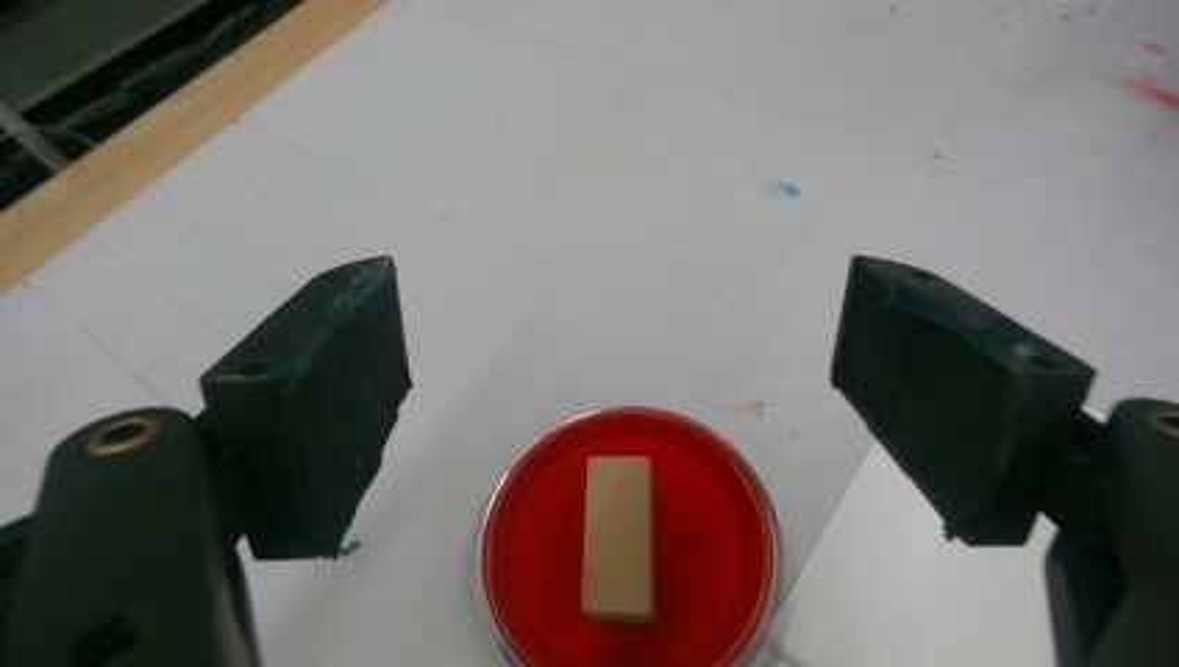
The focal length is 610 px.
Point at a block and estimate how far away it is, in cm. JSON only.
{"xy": [618, 540], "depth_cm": 13.5}
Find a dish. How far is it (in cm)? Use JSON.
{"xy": [529, 554], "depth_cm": 16.0}
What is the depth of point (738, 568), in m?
0.151
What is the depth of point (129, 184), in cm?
32.3
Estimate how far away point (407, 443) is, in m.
0.197
